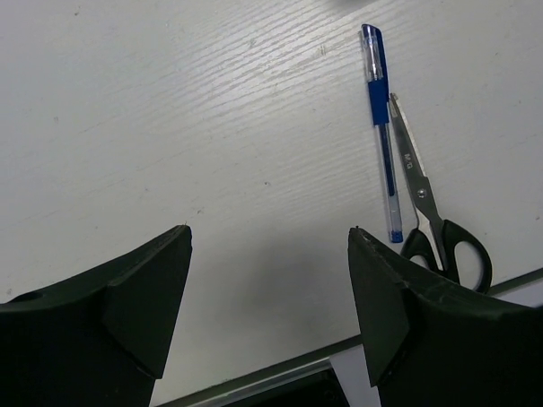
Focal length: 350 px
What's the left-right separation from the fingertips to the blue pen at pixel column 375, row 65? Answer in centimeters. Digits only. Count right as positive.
+6.7

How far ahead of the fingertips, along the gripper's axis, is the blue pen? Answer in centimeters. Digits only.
13.1

